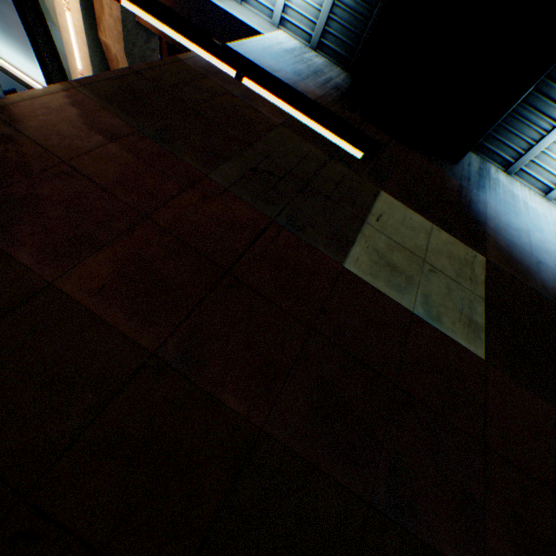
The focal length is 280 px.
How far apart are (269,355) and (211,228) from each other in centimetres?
222

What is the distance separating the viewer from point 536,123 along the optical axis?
9484 mm

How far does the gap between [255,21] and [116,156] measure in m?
9.80

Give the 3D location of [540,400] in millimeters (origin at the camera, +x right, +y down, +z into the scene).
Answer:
(4601, 2152, 4867)

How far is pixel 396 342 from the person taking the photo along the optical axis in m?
4.51

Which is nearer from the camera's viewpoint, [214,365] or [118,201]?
[214,365]

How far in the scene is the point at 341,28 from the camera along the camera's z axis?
10.2 metres

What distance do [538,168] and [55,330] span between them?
1473cm

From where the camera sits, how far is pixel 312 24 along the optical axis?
10.5 metres

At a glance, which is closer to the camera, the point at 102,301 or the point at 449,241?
the point at 102,301

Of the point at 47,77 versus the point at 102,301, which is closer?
the point at 102,301

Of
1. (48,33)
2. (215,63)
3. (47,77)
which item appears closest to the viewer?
(215,63)

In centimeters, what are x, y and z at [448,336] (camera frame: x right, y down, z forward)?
(305, 105, 496)

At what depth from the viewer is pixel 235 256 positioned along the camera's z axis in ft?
14.4

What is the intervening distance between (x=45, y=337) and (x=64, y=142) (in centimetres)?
330

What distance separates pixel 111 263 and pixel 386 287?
4440 mm

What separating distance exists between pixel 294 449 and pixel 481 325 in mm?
4502

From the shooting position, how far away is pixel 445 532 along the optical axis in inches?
128

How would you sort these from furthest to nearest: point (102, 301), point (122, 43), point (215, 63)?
1. point (122, 43)
2. point (215, 63)
3. point (102, 301)

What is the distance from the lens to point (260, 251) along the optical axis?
459cm

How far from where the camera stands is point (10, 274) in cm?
320

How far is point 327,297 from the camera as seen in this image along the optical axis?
454 cm

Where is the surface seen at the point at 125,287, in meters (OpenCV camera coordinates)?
(-1.95, 0.13, 3.55)
